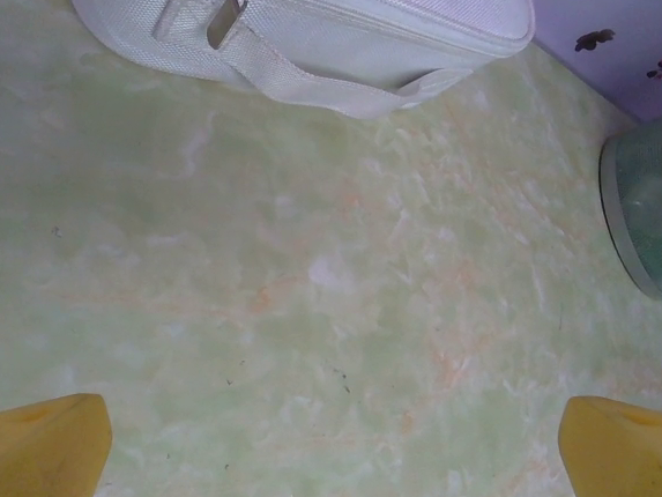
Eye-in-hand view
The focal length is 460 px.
Prompt: Relative to the camera, is point (229, 414) nearer than point (413, 494)? (yes/no)
Response: Yes

Prompt: Can you tell how far point (263, 111) is from the camera in centimetres?
Response: Approx. 26.6 centimetres

Prompt: How far away does point (111, 227) sit from the point where this was shot in centimetres?
Response: Approx. 20.3 centimetres

Prompt: Compare point (320, 26) with point (615, 235): which one is closer to the camera?
Response: Point (320, 26)

Prompt: Give the depth of point (43, 325) relative to the camera. (in centimetres)
Response: Approx. 18.0 centimetres

